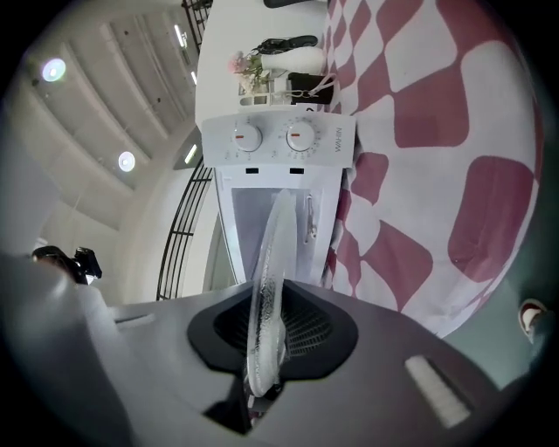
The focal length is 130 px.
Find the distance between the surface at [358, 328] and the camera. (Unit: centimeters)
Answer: 4.8 centimeters.
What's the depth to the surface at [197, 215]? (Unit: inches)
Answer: 111.6 inches.
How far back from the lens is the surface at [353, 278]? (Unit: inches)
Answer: 7.7 inches.
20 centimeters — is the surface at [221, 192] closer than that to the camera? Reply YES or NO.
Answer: NO.
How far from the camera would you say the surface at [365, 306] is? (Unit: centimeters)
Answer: 6.3 centimeters.
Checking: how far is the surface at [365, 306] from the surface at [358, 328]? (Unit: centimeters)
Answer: 2.0 centimeters.
